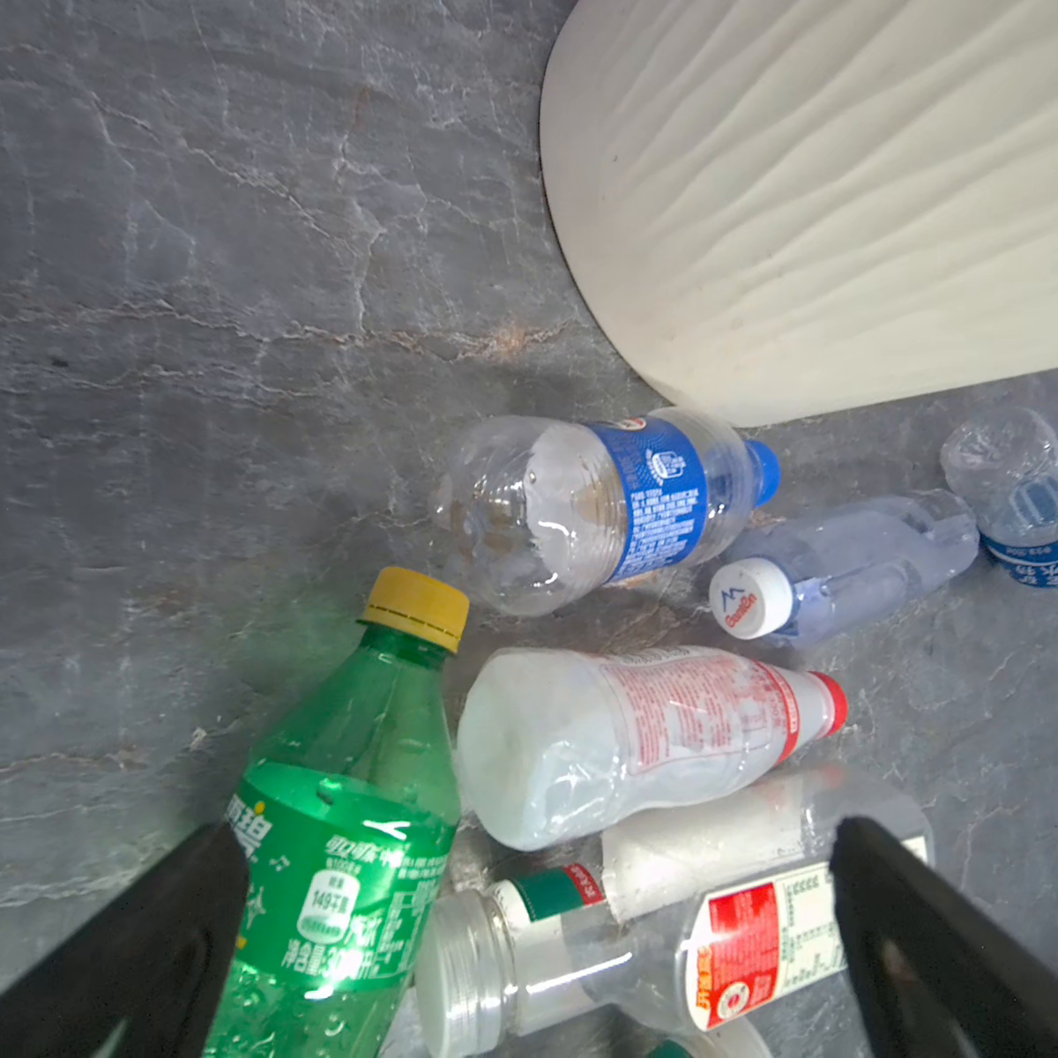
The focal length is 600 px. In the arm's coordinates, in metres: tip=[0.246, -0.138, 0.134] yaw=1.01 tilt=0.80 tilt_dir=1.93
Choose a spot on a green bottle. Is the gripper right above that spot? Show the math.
Green bottle: at (346, 806)
Spot straight below the gripper: (377, 771)
Gap right in the image ≈ -0.008 m
Gap up in the image ≈ -0.006 m
Image right, in the arm's axes = (cos(yaw), sin(yaw)) = (cos(1.01), sin(1.01)) = (0.532, 0.847)
Image up, in the arm's axes = (-sin(yaw), cos(yaw)) = (-0.847, 0.532)
Move = gap right × image right + gap up × image up = -0.008 × (0.532, 0.847) + (-0.006) × (-0.847, 0.532) = (0.001, -0.010) m
Target = tip + move = (0.246, -0.138) + (0.001, -0.010) = (0.247, -0.148) m
Length of the move = √(0.001² + (-0.010)²) = 0.010 m
Lined up (within 0.02 m)? 0.010 < 0.02, so yes
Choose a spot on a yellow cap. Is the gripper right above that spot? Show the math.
Yellow cap: at (417, 604)
Spot straight below the gripper: (377, 771)
Gap right in the image ≈ 0.014 m
Gap up in the image ≈ 0.040 m
Image right, in the arm's axes = (cos(yaw), sin(yaw)) = (cos(1.01), sin(1.01)) = (0.532, 0.847)
Image up, in the arm's axes = (-sin(yaw), cos(yaw)) = (-0.847, 0.532)
Move = gap right × image right + gap up × image up = 0.014 × (0.532, 0.847) + 0.040 × (-0.847, 0.532) = (-0.026, 0.033) m
Target = tip + move = (0.246, -0.138) + (-0.026, 0.033) = (0.220, -0.105) m
Length of the move = √((-0.026)² + 0.033²) = 0.042 m
Lined up (within 0.02 m)? 0.042 ≥ 0.02, so no
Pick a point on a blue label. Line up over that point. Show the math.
Blue label: at (658, 460)
Spot straight below the gripper: (377, 771)
Gap right in the image ≈ 0.095 m
Gap up in the image ≈ 0.086 m
Image right, in the arm's axes = (cos(yaw), sin(yaw)) = (cos(1.01), sin(1.01)) = (0.532, 0.847)
Image up, in the arm's axes = (-sin(yaw), cos(yaw)) = (-0.847, 0.532)
Move = gap right × image right + gap up × image up = 0.095 × (0.532, 0.847) + 0.086 × (-0.847, 0.532) = (-0.022, 0.126) m
Target = tip + move = (0.246, -0.138) + (-0.022, 0.126) = (0.224, -0.012) m
Length of the move = √((-0.022)² + 0.126²) = 0.128 m
Lined up before the move (within 0.02 m)? 0.128 ≥ 0.02, so no
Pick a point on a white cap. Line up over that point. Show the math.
White cap: at (752, 600)
Spot straight below the gripper: (377, 771)
Gap right in the image ≈ 0.169 m
Gap up in the image ≈ 0.041 m
Image right, in the arm's axes = (cos(yaw), sin(yaw)) = (cos(1.01), sin(1.01)) = (0.532, 0.847)
Image up, in the arm's axes = (-sin(yaw), cos(yaw)) = (-0.847, 0.532)
Move = gap right × image right + gap up × image up = 0.169 × (0.532, 0.847) + 0.041 × (-0.847, 0.532) = (0.055, 0.165) m
Target = tip + move = (0.246, -0.138) + (0.055, 0.165) = (0.301, 0.027) m
Length of the move = √(0.055² + 0.165²) = 0.174 m
Lined up before the move (within 0.02 m)? 0.174 ≥ 0.02, so no
